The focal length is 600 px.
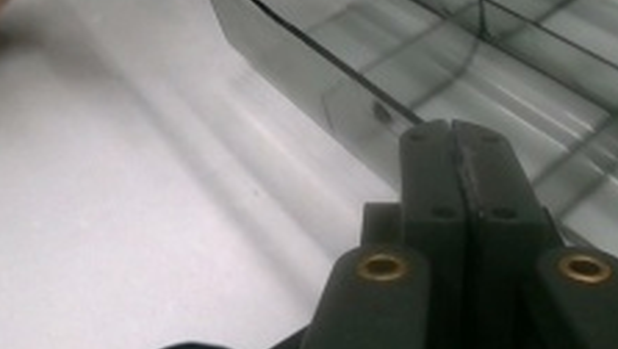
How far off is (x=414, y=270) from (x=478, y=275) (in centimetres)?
1.0

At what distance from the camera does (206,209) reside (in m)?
0.181

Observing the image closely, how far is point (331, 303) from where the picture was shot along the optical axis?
67mm

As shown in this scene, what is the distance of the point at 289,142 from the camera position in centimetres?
19.0

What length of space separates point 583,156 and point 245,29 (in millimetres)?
103

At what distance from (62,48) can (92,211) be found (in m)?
0.090

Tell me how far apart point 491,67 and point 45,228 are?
144 millimetres

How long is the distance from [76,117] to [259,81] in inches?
2.52

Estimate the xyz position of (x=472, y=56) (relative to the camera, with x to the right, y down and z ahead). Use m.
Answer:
(0.053, -0.038, 0.189)

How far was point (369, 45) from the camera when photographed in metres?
0.210

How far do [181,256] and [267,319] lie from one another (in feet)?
0.110

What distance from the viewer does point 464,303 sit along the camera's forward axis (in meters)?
0.079

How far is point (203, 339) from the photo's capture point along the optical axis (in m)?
0.154

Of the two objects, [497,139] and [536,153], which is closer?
[497,139]

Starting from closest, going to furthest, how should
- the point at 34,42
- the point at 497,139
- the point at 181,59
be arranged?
the point at 497,139, the point at 181,59, the point at 34,42

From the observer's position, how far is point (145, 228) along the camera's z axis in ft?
0.594

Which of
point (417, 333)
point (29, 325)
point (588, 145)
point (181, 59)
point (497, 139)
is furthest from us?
point (181, 59)

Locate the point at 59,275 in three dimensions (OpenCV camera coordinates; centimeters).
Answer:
(-6.7, 2.8, 17.8)

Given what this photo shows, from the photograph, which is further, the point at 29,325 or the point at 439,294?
the point at 29,325

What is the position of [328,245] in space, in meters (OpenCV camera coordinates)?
(0.006, 0.019, 0.163)

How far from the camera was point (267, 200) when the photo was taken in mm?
177

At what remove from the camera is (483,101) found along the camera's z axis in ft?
0.593

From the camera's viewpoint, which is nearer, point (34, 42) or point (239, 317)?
point (239, 317)
